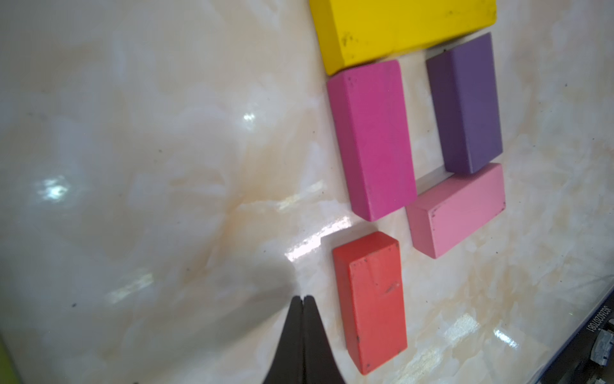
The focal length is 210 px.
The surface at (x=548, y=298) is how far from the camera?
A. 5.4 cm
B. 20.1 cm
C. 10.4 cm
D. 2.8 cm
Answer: B
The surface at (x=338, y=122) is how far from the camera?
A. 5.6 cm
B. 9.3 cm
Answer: B
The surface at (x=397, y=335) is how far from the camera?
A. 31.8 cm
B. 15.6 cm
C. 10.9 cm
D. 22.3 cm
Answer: C
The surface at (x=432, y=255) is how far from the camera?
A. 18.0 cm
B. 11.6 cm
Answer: B
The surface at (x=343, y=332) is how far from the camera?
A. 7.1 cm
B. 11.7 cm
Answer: B
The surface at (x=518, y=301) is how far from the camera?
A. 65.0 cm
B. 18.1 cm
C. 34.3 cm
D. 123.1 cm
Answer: B
